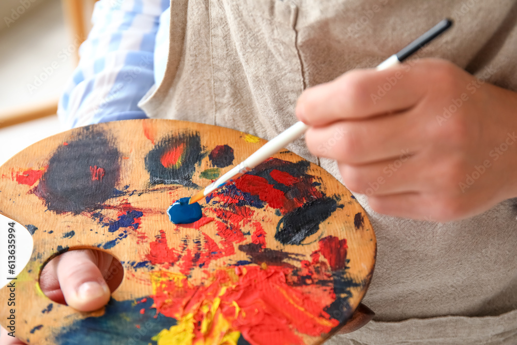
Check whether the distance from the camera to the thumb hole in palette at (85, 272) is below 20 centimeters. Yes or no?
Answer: no
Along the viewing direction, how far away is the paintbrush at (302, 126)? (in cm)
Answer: Its depth is about 27.2 centimeters.
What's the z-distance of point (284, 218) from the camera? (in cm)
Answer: Roughly 31.4 centimeters.
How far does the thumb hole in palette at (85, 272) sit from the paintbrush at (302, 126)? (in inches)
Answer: 5.4 inches
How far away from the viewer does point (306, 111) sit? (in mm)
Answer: Depth: 254 millimeters.
